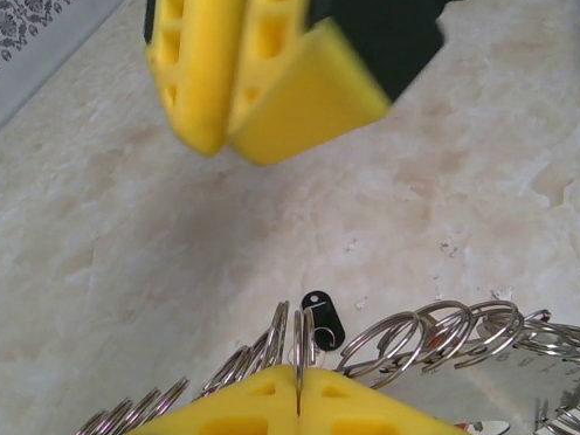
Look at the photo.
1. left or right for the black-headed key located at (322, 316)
My answer: right.
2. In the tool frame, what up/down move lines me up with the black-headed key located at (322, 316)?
Go 13.0 cm down.
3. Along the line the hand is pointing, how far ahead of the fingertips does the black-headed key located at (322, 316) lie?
It's 19.6 cm.
